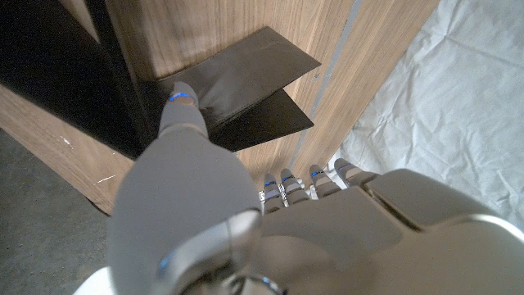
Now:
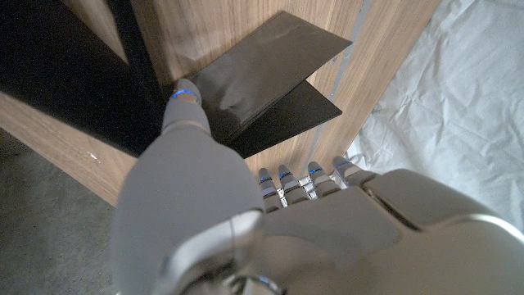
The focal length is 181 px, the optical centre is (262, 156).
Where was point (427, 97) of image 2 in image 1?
[400, 120]
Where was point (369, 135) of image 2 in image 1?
[349, 150]
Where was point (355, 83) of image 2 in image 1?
[336, 100]
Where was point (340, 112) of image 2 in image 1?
[312, 124]
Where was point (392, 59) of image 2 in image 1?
[371, 82]
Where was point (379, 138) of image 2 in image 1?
[358, 154]
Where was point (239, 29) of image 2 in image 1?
[225, 37]
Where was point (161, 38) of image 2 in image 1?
[147, 36]
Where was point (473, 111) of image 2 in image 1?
[437, 137]
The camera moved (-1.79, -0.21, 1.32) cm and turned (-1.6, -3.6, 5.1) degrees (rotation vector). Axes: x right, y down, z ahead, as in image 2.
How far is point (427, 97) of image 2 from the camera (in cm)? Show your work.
Same point in image 1: (400, 120)
Lens distortion: small
With the camera's turn undone = (400, 120) rotated by (1.6, 3.6, -5.1) degrees = (416, 99)
Disparity in x = 416 − 427 = -11 px
Pixels from centre = 416 − 262 = 154 px
Depth = (focal length × move right − pixels from centre × move ahead) ÷ disparity = (181 × (-1.79) − 154 × 1.32) ÷ (-11) = (-323.99 − 203.28) ÷ (-11) = -527.27 ÷ (-11) = 47.9 cm
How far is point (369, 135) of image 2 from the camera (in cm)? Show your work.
Same point in image 1: (349, 150)
Lens distortion: small
With the camera's turn undone = (349, 150) rotated by (1.6, 3.6, -5.1) degrees = (362, 136)
Disparity in x = 362 − 369 = -7 px, too small to triangulate
Estimated depth ≈ 68.6 cm
